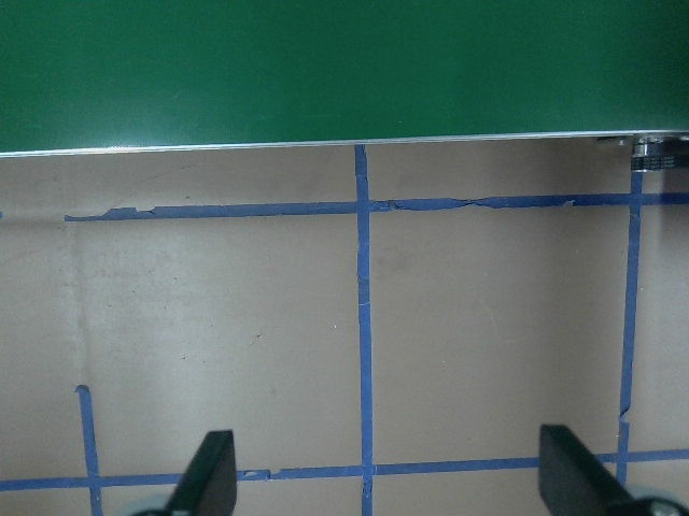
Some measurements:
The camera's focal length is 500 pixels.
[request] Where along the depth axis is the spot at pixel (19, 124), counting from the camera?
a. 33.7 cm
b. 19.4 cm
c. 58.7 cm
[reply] a
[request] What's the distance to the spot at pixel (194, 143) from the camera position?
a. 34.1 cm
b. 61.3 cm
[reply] a
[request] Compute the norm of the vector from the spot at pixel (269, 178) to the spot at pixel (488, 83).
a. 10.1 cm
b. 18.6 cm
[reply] b
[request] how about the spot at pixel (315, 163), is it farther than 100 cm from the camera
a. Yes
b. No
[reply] b
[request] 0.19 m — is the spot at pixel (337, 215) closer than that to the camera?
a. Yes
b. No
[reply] b
